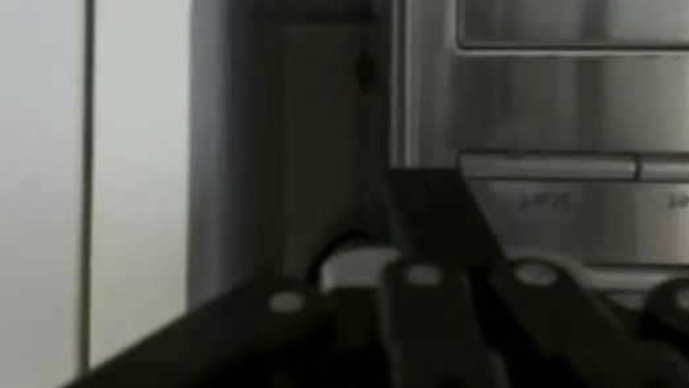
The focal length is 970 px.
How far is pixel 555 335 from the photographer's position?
0.383 feet

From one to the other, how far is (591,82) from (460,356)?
10.4cm

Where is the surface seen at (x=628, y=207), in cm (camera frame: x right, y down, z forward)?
(5.4, 0.2, 19.6)

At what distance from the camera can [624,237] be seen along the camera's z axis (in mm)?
196

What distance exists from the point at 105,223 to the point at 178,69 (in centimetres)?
3.3

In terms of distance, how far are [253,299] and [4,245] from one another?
0.279ft

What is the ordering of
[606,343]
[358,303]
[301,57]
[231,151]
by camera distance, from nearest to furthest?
1. [606,343]
2. [358,303]
3. [231,151]
4. [301,57]

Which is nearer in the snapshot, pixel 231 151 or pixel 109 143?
pixel 109 143

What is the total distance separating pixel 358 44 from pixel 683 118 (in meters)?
0.369

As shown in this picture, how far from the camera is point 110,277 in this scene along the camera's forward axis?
18.5 cm

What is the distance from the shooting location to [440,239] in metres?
0.143

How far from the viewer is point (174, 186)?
0.604 feet

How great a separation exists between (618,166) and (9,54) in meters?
0.120

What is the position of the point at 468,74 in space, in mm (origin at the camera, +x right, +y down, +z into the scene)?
(24, -24, 195)

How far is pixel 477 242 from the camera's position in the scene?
14.2 cm

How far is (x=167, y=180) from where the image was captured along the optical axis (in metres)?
0.184

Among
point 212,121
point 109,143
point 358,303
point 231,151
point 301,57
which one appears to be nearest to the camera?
point 358,303

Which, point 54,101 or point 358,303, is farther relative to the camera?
point 54,101

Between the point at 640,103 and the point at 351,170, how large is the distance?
1.193 ft

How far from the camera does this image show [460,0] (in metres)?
0.195

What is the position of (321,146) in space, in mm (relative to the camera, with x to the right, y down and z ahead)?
(-14, -27, 555)

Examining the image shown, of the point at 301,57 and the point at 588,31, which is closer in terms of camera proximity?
the point at 588,31

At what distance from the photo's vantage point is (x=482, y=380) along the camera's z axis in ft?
0.333
